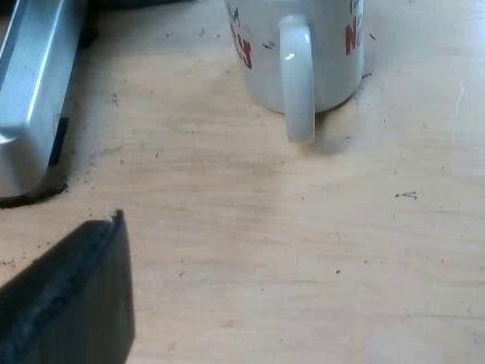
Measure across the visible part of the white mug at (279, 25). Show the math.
True size ≈ 7.6 cm
Edges: (229, 26), (361, 25)
Apparent size = sqrt((361 - 229)^2 + (26 - 25)^2) = 132 px
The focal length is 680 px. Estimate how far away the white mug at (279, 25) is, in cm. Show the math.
Distance from the camera = focal length * true size / apparent size = 680 * 7.6 / 132 = 39.2 cm
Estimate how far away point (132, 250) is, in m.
0.372
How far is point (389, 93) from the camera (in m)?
0.434
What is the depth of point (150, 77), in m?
0.454
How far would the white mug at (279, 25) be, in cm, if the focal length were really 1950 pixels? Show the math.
Distance from the camera = focal length * true size / apparent size = 1950 * 7.6 / 132 = 112.3 cm
